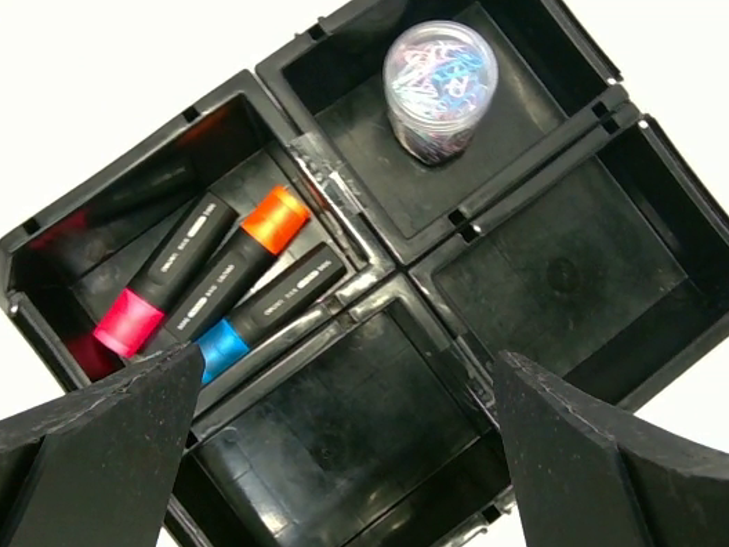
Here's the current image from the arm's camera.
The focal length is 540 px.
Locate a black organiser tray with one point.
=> 697,225
